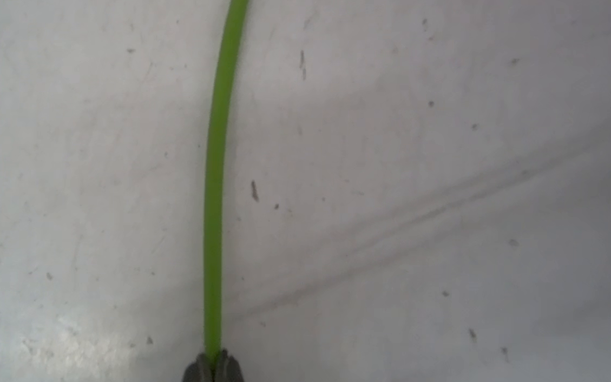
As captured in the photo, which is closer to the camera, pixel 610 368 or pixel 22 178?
pixel 22 178

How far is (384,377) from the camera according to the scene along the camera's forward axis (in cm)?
10.5

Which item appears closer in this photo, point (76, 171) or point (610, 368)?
point (76, 171)

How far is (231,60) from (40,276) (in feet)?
0.239

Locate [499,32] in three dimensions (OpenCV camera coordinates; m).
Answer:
(0.044, -0.035, 0.100)

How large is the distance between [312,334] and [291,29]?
0.073 metres

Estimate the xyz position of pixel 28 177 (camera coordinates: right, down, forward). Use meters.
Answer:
(-0.071, -0.003, 0.079)

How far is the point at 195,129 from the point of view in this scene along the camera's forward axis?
8.7 centimetres

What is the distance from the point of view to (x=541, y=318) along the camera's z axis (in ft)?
0.363

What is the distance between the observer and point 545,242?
0.356 feet

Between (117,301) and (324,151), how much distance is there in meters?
0.065

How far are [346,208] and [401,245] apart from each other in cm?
1.7

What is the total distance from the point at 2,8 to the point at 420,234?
118 millimetres

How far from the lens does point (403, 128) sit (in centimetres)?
9.8

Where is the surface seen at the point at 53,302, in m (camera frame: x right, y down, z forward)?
(-0.066, 0.028, 0.084)

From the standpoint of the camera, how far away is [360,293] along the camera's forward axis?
3.98 inches

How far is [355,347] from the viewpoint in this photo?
0.103 metres

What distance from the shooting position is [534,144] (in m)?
0.105

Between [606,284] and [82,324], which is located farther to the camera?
[606,284]

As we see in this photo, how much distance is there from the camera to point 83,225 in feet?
0.275

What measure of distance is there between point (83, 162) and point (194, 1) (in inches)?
1.85
